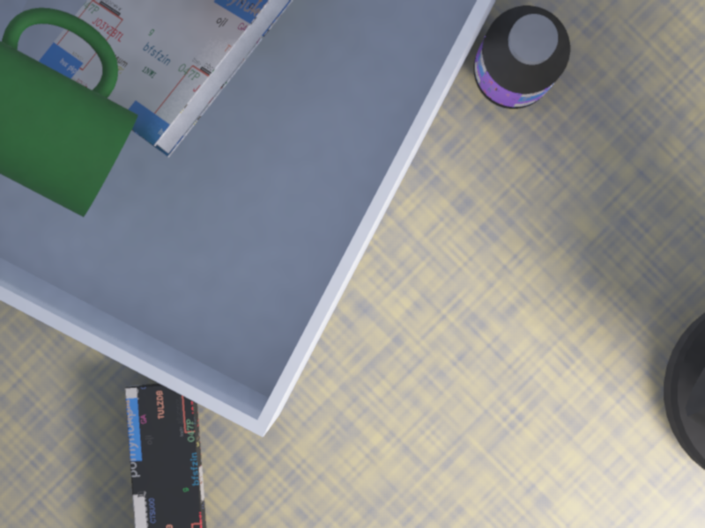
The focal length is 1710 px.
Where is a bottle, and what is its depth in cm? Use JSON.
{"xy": [521, 56], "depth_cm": 107.0}
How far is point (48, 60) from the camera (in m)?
1.136
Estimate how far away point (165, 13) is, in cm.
109.6
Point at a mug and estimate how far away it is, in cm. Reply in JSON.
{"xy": [58, 117], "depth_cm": 100.2}
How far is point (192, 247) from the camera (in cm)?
120.2
